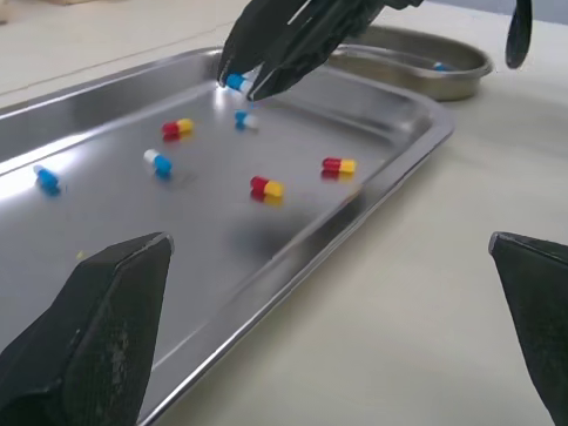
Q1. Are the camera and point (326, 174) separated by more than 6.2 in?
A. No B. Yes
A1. B

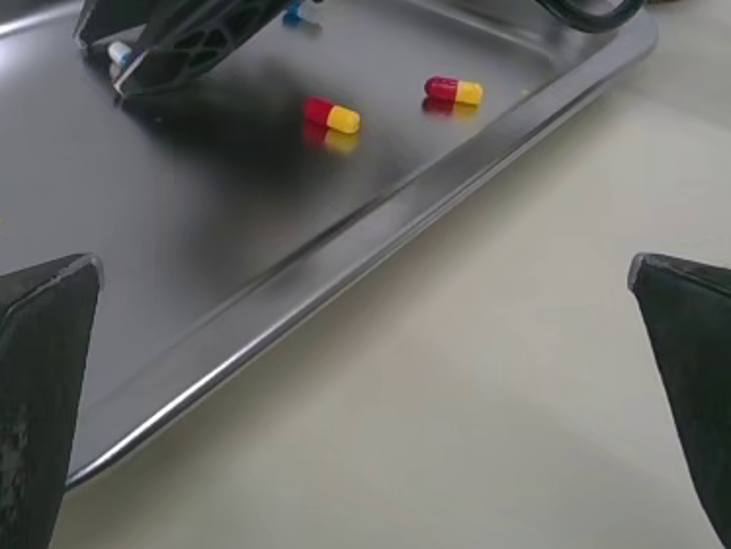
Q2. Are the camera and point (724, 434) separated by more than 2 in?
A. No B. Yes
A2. B

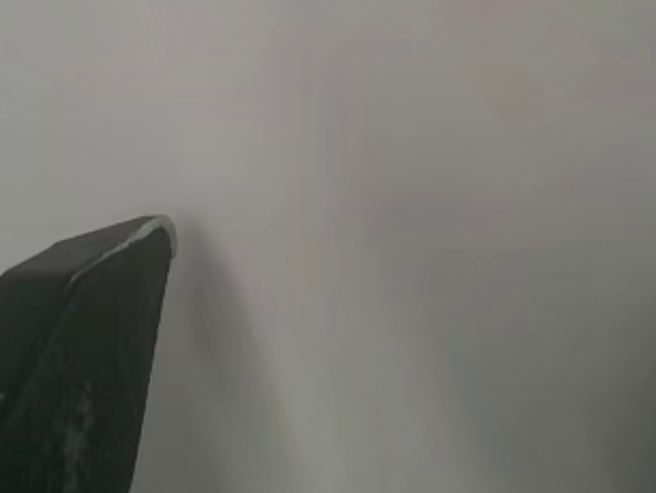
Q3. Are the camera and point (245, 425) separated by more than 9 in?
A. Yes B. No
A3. B

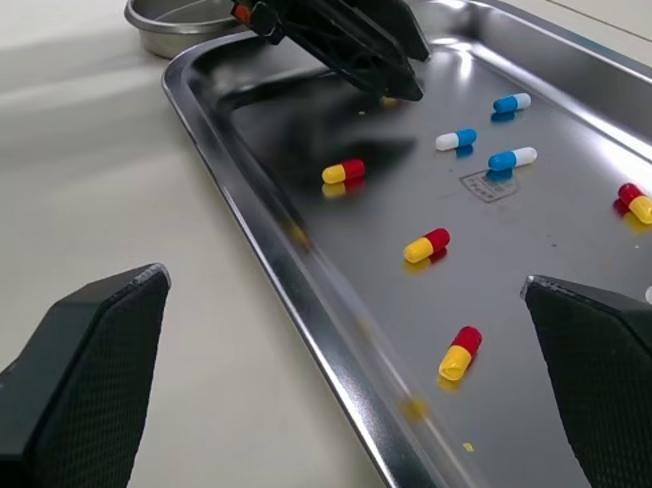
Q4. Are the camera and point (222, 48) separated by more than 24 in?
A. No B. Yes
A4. A

